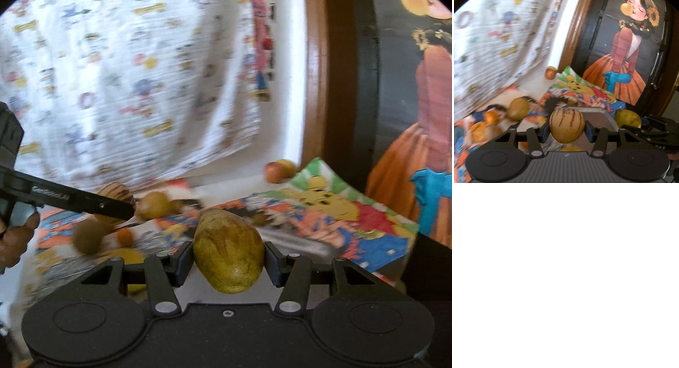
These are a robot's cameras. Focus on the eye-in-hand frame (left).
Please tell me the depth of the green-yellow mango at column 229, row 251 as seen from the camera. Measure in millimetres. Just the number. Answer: 115
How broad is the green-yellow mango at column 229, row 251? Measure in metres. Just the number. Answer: 0.046
